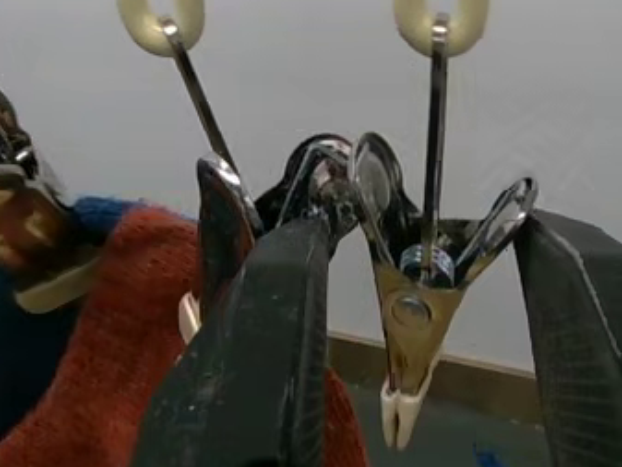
- Euclidean the empty end clip @ x=414, y=318–pixel x=263, y=342: 1.9 in
- Euclidean pixel x=270, y=294–pixel x=59, y=222: 2.9 in
- Euclidean pixel x=277, y=301–pixel x=167, y=429: 0.7 in
